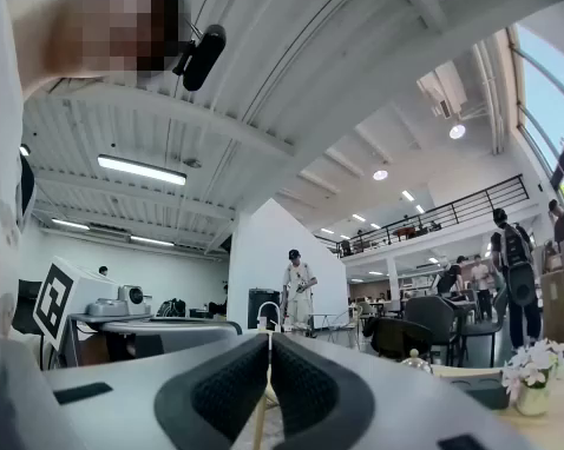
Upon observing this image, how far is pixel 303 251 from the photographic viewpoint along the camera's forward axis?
13.754 ft

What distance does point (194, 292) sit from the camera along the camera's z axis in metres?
4.384

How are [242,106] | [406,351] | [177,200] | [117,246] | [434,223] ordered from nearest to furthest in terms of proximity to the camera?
[406,351] < [242,106] < [177,200] < [117,246] < [434,223]

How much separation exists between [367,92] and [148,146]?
2452 mm

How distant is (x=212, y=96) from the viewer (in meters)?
1.441

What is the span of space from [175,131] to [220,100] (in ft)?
2.154

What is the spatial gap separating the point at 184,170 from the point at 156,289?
343.9 cm

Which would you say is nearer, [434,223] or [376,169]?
[434,223]

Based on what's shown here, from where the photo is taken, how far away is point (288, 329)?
4.831 feet

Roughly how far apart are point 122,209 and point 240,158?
10.027 ft

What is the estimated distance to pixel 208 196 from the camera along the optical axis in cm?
297.1

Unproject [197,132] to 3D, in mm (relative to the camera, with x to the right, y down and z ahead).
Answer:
(-925, -1065, 1797)

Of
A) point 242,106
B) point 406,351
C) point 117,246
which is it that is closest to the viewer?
point 406,351

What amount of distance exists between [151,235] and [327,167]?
19.671ft

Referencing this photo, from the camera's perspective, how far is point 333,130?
5.445 feet

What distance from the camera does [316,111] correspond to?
167.0cm

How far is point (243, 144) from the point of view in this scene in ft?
6.670

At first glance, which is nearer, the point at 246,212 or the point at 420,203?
the point at 246,212

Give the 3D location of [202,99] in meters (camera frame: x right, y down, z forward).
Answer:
(-0.731, -1.221, 1.452)

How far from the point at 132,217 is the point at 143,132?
277.2 centimetres

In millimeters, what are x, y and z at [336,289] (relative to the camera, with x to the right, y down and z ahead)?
(1535, 1746, 4635)

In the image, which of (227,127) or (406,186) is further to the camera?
(406,186)

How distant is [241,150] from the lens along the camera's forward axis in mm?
2117
